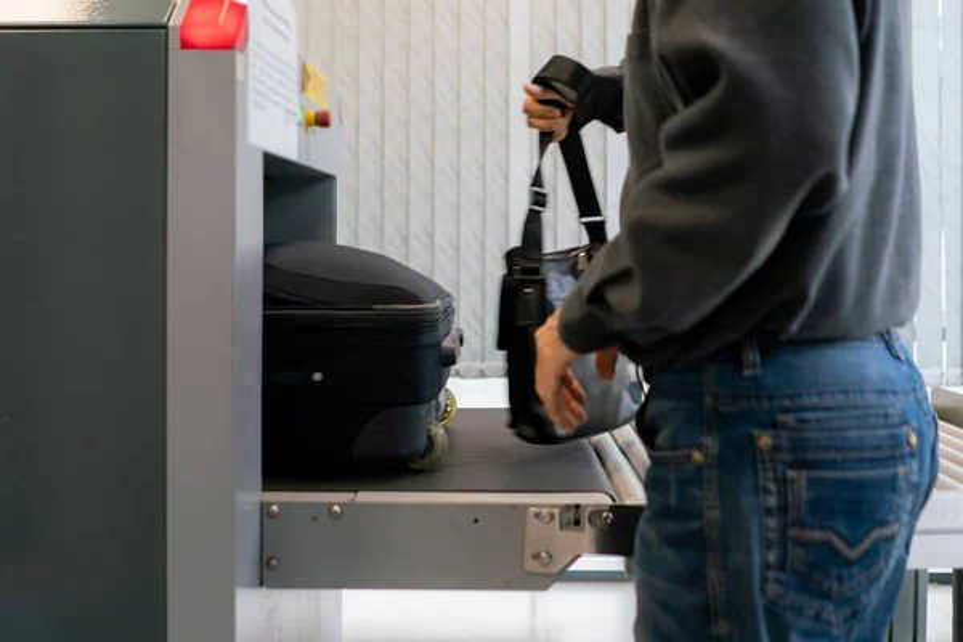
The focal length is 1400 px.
**Question:** The black shoulder bag at (552,288) is how far from the black suitcase at (353,361)?
**Answer:** 0.3 m.

**Question:** depth from camera for the black shoulder bag
**Answer:** 2.1 m.

**Question:** How much distance separates the camera from the black bag strap?
**Answer:** 2.1 m.

**Question:** Where along the depth axis is the jeans back pocket, counting from the camera?
**Answer:** 1.5 m.

**Question:** What's the distance between the jeans back pocket at (833,507) and the spot at pixel (950,418)?
**Answer:** 1.2 m.

**Question:** the spot at pixel (950,418) vs the spot at pixel (150,20), which is further away
**Answer:** The spot at pixel (950,418).

